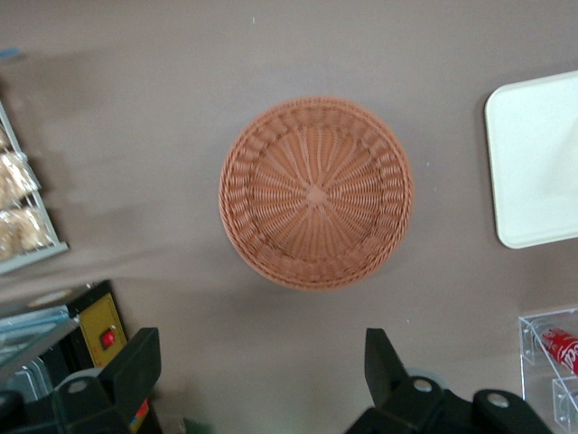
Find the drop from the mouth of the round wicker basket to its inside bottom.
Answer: 4.4 centimeters
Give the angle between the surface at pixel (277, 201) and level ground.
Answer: 1°
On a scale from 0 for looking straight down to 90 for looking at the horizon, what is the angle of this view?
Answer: 9°
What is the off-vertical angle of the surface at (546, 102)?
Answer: 89°
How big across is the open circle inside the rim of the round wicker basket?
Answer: 27.4 centimeters
